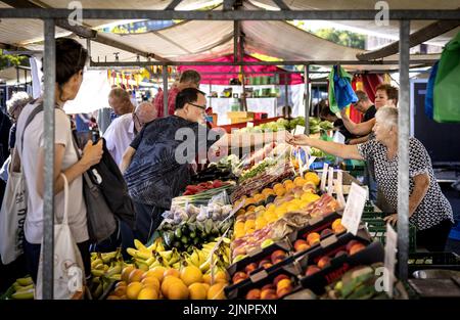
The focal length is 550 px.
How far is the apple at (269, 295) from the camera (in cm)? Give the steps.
Endpoints: (260, 296), (277, 296)
Physical size ~ 7.4 cm
Size in the image = 277 - 260 = 17 px
Distance = focal length * physical size / size in the image = 550 * 7.4 / 17 = 239.4 cm
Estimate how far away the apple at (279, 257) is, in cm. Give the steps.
Endpoints: (270, 256), (286, 256)
Physical size ~ 7.8 cm
Size in the image = 286 - 270 = 16 px
Distance = focal length * physical size / size in the image = 550 * 7.8 / 16 = 268.1 cm
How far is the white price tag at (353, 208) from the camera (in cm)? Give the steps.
Endpoints: (360, 185), (347, 232)
Physical size ~ 21.5 cm
Size in the image = sqrt((360 - 347)**2 + (232 - 185)**2) = 49 px
Distance = focal length * physical size / size in the image = 550 * 21.5 / 49 = 241.3 cm
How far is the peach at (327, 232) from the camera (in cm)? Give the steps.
Endpoints: (320, 236), (333, 231)
Physical size ~ 6.7 cm
Size in the image = sqrt((333 - 320)**2 + (236 - 231)**2) = 14 px
Distance = focal length * physical size / size in the image = 550 * 6.7 / 14 = 263.2 cm
